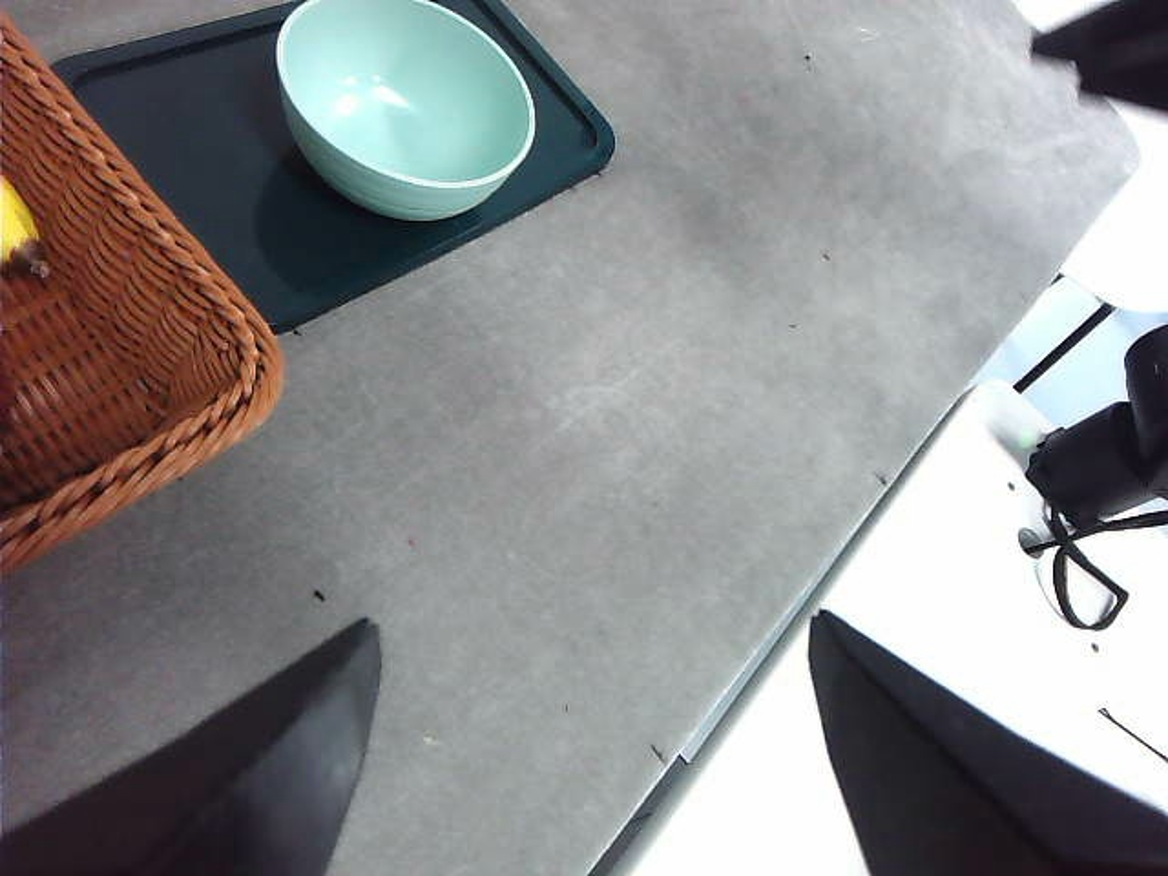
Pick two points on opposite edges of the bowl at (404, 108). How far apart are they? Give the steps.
Real span ~ 12.2 cm
Edge pixels: (283, 111), (535, 111)
Span in the image = 535 - 283 = 252 px
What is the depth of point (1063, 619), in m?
0.49
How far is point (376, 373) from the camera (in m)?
0.39
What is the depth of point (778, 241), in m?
0.54
